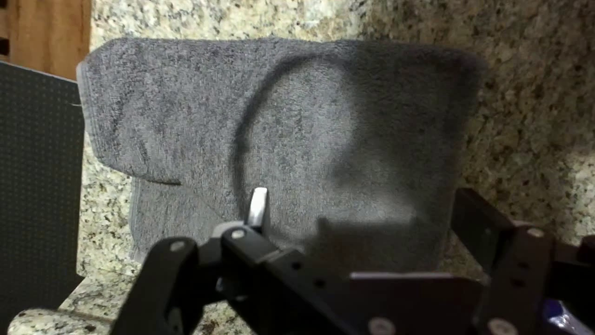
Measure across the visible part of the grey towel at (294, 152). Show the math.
True span: about 39.2 cm
Edges: (90, 143), (459, 161)
Span in pixels = sqrt((459 - 90)^2 + (161 - 143)^2) = 369 px
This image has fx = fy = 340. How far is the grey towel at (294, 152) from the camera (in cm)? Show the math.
Distance from the camera = focal length * true span / span in pixels = 340 * 39.2 / 369 = 36.1 cm
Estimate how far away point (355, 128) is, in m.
0.38
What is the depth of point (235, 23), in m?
0.35
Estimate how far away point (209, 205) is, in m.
0.39
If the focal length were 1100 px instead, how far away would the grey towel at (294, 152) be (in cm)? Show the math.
Distance from the camera = focal length * true span / span in pixels = 1100 * 39.2 / 369 = 116.9 cm
